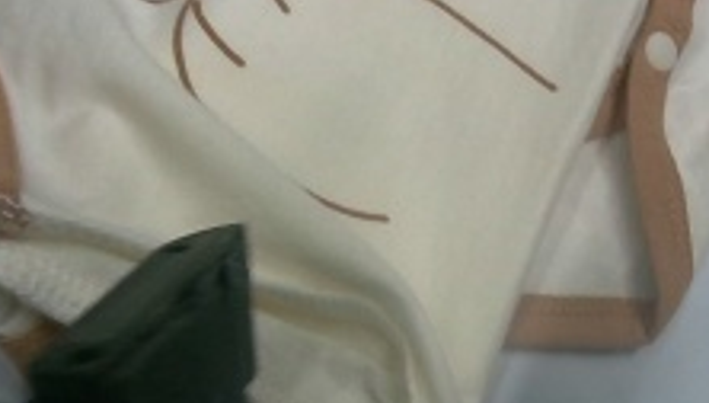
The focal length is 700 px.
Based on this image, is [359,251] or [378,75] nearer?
[359,251]

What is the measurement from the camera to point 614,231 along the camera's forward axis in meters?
0.138

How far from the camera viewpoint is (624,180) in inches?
5.63

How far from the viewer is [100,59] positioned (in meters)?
0.125

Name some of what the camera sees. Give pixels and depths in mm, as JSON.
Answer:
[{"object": "bodysuit", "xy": [413, 55], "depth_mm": 141}]

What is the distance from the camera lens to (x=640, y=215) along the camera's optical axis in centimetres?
13.9

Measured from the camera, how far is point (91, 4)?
13.0 cm

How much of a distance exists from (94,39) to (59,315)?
0.162 ft

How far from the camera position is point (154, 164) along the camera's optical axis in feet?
0.391

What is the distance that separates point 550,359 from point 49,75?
4.00 inches

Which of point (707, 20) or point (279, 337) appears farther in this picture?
point (707, 20)

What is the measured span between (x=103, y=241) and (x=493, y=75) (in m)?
0.081

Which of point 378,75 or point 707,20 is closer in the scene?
point 378,75

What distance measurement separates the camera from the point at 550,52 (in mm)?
145

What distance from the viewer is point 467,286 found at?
0.404 feet

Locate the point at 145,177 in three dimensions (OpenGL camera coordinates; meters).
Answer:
(-0.033, 0.004, -0.118)

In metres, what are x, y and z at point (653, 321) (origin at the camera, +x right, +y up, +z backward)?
(0.059, -0.024, -0.129)
